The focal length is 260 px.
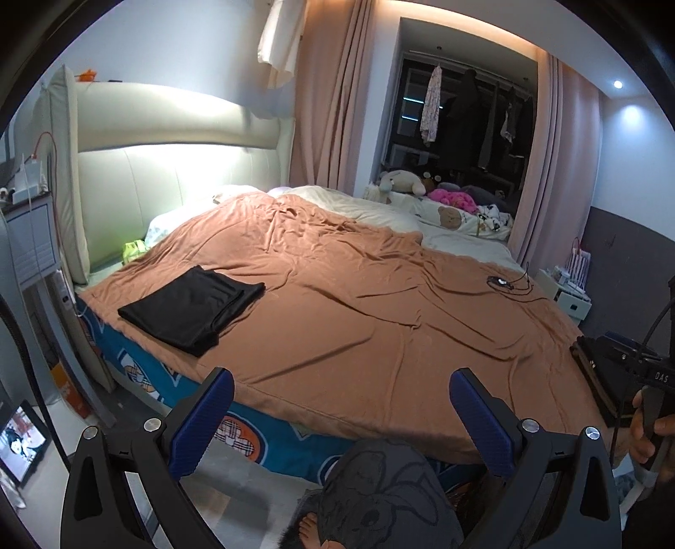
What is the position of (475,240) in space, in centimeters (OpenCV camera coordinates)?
(92.3, -35.2, 155.7)

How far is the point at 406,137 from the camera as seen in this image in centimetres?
220.1

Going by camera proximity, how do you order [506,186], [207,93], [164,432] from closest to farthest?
[164,432] < [207,93] < [506,186]

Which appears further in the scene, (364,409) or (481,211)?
(481,211)

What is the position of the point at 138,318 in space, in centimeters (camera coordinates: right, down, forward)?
(-40.6, 5.1, 40.4)

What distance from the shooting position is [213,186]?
1.022 metres

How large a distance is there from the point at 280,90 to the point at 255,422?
76.43 inches

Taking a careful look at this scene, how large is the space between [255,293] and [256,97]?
1.394 metres

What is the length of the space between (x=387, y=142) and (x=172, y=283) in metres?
2.405

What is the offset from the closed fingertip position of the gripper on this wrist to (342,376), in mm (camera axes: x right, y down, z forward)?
(5, 107, 294)

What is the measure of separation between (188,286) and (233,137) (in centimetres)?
98.1

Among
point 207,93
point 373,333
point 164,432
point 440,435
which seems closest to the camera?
point 164,432

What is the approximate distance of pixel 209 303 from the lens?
530 mm

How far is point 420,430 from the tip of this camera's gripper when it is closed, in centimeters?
30.6

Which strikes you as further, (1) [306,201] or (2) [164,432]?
(1) [306,201]

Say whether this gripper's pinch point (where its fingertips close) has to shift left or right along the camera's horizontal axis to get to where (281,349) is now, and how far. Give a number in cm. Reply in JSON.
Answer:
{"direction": "left", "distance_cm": 10.5}

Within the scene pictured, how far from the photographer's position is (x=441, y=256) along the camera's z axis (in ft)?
3.594

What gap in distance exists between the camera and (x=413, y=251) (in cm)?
101.1

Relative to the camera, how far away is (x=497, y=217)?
5.415 ft

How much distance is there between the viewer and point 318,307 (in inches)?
24.12

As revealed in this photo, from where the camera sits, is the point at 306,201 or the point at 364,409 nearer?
the point at 364,409

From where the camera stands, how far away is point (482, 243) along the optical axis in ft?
5.029

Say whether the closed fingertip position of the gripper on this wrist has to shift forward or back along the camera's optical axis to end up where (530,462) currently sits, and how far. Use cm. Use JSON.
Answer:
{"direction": "back", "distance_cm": 8.4}

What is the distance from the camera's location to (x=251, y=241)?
834mm

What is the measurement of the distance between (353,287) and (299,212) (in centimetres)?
60.0

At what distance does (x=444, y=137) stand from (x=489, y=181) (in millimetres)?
770

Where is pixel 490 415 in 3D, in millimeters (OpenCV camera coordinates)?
(54, 44, 73)
